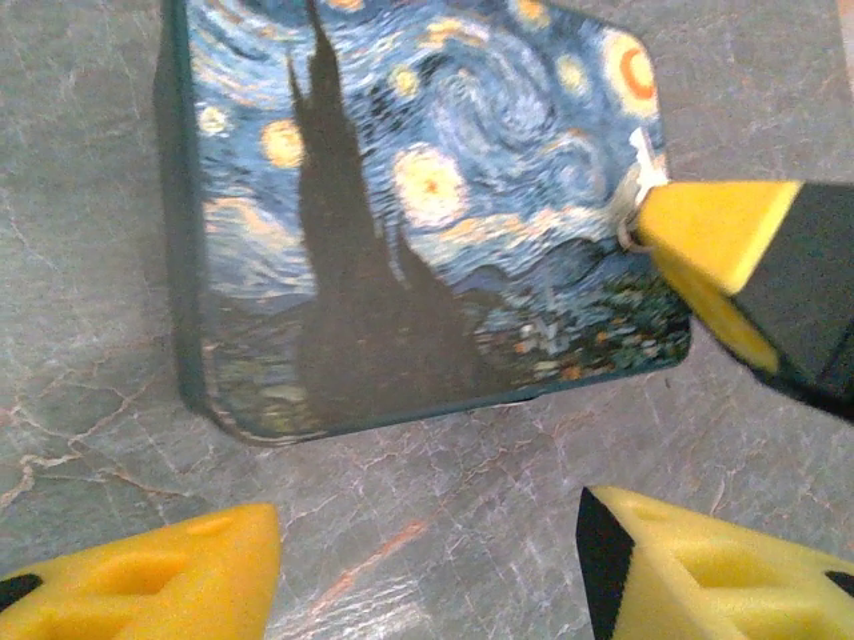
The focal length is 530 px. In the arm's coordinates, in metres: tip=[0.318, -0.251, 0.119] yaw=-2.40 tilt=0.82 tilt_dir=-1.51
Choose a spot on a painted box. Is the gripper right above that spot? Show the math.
Painted box: at (400, 200)
Spot straight below the gripper: (259, 461)
Error right in the image ~ 0.013 m
Error up in the image ~ 0.072 m
Image right, in the arm's axes = (cos(yaw), sin(yaw)) = (cos(-2.40), sin(-2.40)) = (-0.737, -0.675)
Image up, in the arm's axes = (-sin(yaw), cos(yaw)) = (0.675, -0.737)
Move = error right * image right + error up * image up = 0.013 * (-0.737, -0.675) + 0.072 * (0.675, -0.737) = (0.039, -0.062) m
Goal = tip + move = (0.318, -0.251) + (0.039, -0.062) = (0.357, -0.313) m
Distance to move = sqrt(0.039**2 + (-0.062)**2) = 0.073 m
Lined up (within 0.02 m)? 0.073 >= 0.02, so no
